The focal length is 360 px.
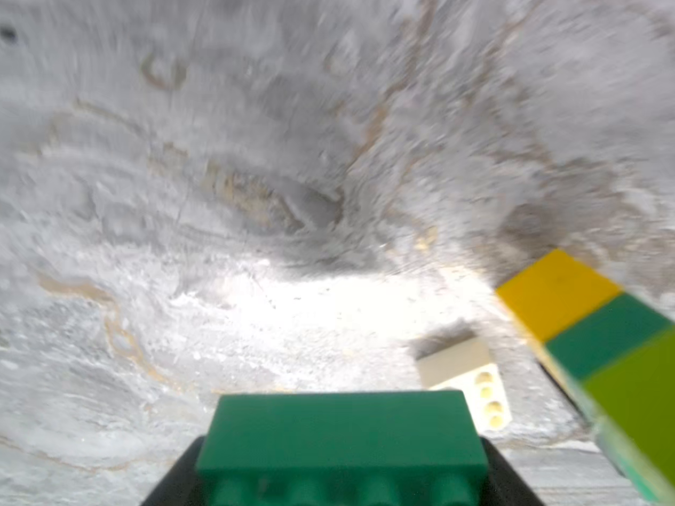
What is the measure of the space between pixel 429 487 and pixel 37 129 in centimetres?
16.0

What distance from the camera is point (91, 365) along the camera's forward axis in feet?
0.53

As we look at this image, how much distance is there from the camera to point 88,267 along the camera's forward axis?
14.5 centimetres

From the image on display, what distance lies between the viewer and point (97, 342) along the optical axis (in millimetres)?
157

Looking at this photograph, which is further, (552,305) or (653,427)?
(552,305)

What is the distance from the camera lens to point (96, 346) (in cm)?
15.8

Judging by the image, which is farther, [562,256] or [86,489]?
[86,489]

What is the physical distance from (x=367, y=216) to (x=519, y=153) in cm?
6.2

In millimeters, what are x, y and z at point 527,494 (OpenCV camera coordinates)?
(39, 46, 72)

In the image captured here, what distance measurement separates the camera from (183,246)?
144 millimetres

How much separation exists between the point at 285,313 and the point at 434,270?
66mm

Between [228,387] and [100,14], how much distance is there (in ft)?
0.47

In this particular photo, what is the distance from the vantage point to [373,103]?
12.8cm

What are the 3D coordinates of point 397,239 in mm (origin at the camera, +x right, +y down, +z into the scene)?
(25, -5, 146)

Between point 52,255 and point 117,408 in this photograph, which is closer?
point 52,255

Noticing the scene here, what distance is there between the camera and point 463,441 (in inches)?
3.07

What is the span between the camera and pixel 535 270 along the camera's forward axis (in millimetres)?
148
